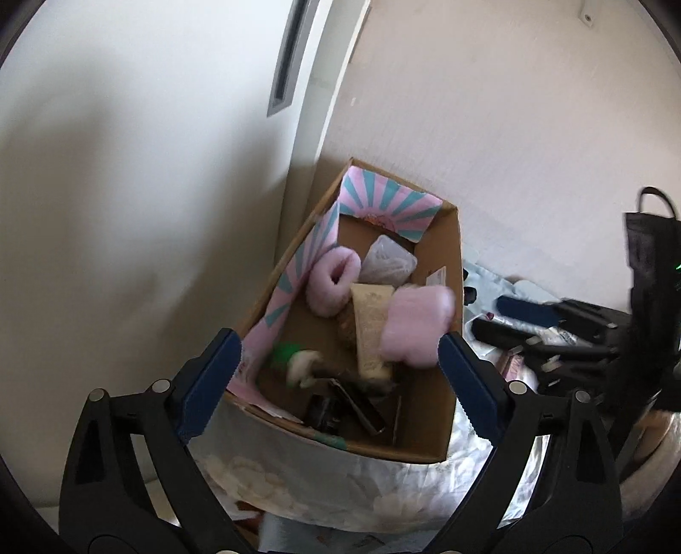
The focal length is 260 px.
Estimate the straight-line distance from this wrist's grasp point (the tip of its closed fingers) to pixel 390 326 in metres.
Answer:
0.111

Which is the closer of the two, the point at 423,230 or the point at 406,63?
the point at 406,63

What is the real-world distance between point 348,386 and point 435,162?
306 millimetres

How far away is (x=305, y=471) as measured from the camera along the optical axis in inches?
7.98

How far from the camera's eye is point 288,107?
0.233m

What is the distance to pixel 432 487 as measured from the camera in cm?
21.4

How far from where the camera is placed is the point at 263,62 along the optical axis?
0.141 m

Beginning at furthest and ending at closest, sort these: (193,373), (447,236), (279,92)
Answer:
(447,236), (279,92), (193,373)

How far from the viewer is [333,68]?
0.749 ft

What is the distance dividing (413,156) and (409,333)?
24.6 cm

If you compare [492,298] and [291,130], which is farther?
[492,298]

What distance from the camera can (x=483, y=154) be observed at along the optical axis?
29.5cm

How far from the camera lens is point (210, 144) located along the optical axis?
5.53 inches

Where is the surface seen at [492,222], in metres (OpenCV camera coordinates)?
(0.243, -0.083, 0.367)

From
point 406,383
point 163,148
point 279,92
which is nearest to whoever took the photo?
point 163,148

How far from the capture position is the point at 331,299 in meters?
0.272

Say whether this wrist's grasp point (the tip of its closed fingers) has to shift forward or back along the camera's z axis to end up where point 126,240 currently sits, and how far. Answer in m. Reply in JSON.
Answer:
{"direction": "back", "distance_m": 0.032}

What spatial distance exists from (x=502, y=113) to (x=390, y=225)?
0.239 m

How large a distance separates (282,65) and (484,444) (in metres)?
0.483

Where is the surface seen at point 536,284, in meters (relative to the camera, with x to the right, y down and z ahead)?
(0.389, 0.020, 0.417)

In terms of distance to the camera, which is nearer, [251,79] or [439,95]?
[251,79]

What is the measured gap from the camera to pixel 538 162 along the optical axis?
0.269 meters

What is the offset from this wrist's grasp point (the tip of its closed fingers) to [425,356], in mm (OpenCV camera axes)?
(75, 38, 87)

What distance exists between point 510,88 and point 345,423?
1.410ft

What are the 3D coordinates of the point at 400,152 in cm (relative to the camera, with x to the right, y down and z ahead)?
(8.2, -17.0, 33.3)

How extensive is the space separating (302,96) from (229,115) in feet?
0.484

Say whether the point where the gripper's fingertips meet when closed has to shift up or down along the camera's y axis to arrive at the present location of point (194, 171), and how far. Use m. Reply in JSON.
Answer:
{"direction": "up", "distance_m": 0.099}
